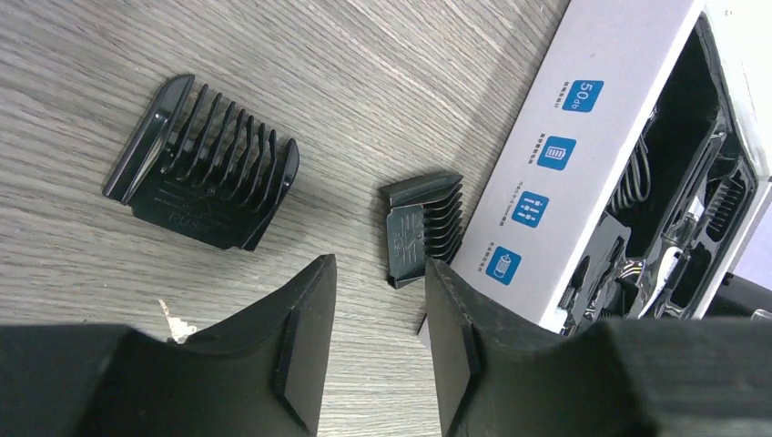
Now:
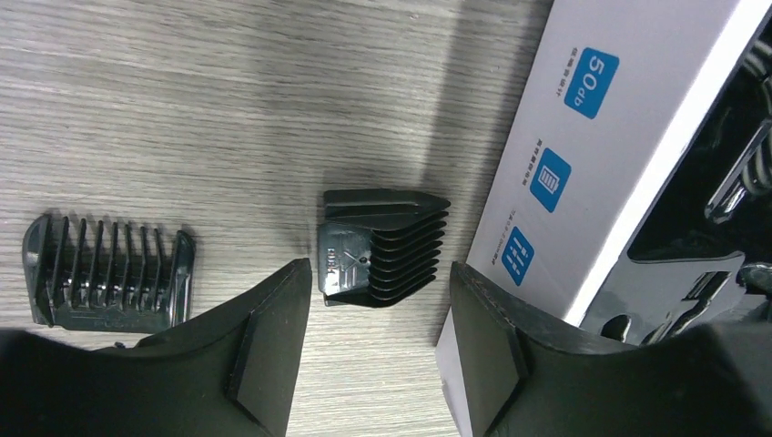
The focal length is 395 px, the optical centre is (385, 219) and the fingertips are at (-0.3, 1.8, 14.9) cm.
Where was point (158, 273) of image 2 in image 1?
[265, 173]
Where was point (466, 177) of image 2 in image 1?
[479, 165]
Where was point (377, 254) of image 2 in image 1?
[430, 225]
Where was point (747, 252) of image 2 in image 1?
[632, 228]
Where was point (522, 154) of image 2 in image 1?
[525, 145]
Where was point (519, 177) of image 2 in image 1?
[524, 160]
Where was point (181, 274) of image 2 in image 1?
[284, 183]
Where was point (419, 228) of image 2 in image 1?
[452, 198]
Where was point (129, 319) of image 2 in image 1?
[211, 218]
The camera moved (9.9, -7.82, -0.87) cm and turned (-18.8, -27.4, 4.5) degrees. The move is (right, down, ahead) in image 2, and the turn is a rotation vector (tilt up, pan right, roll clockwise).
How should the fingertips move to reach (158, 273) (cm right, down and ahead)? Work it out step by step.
In image 1: (265, 173)
Lens distortion: small
With the camera's turn undone = (265, 173) rotated by (18.8, 27.4, -4.5) degrees = (449, 35)
Parallax in x = 449 − 158 = 291 px
Pixels from centre = 449 − 385 = 64 px
Depth = (focal length × move right − pixels from centre × move ahead) ÷ parallax = (395 × 9.9 − 64 × (-0.87)) ÷ 291 = (3910.5 − (-55.68)) ÷ 291 = 3966.18 ÷ 291 = 13.6 cm
Right of the camera = (x − centre x) × depth ÷ focal length = (158 − 385) × 13.6 ÷ 395 = -7.8 cm
Down from the camera = (y − centre y) × depth ÷ focal length = (273 − 219) × 13.6 ÷ 395 = 1.9 cm
From the fingertips = (right, down, depth) − fingertips = (-7.8, 1.9, 13.6) − (-0.3, 1.8, 14.9) = (-7.5, 0.1, -1.3) cm
Between the fingers? no
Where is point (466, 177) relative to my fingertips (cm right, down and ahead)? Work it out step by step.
In image 1: (479, 165)
Lens distortion: small
With the camera's turn undone = (479, 165) rotated by (18.8, 27.4, -4.5) degrees = (747, -44)
Parallax in x = 747 − 466 = 281 px
Pixels from centre = 747 − 385 = 362 px
Depth = (focal length × move right − pixels from centre × move ahead) ÷ parallax = (395 × 9.9 − 362 × (-0.87)) ÷ 281 = (3910.5 − (-314.94)) ÷ 281 = 4225.44 ÷ 281 = 15.0 cm
Right of the camera = (x − centre x) × depth ÷ focal length = (466 − 385) × 15.0 ÷ 395 = 3.1 cm
Down from the camera = (y − centre y) × depth ÷ focal length = (177 − 219) × 15.0 ÷ 395 = -1.6 cm
From the fingertips = (right, down, depth) − fingertips = (3.1, -1.6, 15.0) − (-0.3, 1.8, 14.9) = (3.4, -3.4, 0.1) cm
Between the fingers? no
